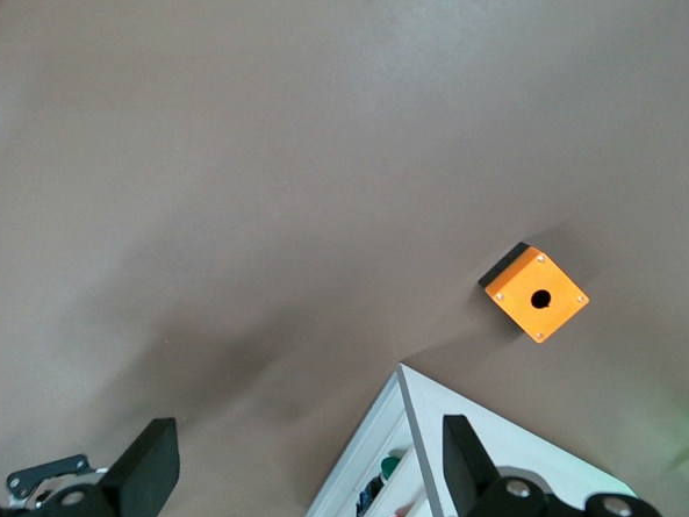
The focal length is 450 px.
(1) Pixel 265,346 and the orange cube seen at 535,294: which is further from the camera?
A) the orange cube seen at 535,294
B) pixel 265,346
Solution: B
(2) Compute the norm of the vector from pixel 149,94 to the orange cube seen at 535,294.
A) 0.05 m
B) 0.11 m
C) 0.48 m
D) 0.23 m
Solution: C
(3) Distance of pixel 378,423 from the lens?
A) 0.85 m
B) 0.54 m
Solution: B
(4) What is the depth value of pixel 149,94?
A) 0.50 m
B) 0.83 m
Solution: A
